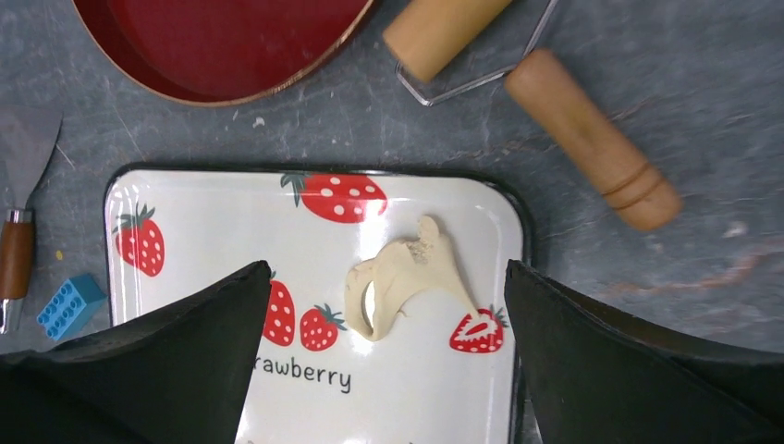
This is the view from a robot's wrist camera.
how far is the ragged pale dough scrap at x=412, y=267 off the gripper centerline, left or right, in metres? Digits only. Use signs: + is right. +0.016
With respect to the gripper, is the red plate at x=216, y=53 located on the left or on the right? left
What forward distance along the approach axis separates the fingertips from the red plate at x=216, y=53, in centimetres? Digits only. 21.4
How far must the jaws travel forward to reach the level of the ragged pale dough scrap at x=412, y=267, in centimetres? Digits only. 6.6
